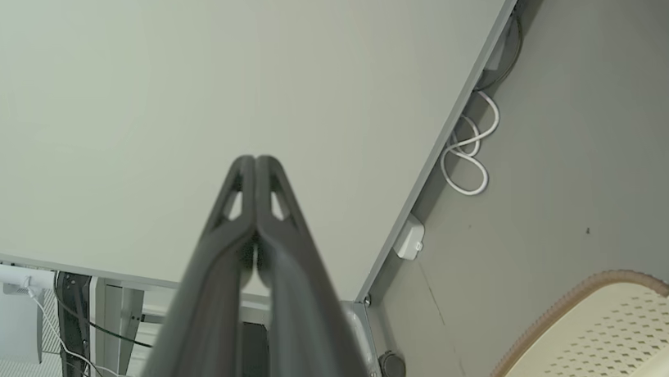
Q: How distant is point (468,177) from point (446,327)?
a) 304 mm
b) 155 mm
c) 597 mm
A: a
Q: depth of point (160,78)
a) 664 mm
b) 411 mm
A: a
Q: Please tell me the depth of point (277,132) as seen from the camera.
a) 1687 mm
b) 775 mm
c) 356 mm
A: b
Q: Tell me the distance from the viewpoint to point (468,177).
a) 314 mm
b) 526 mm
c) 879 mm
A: c
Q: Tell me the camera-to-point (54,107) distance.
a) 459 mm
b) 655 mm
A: b
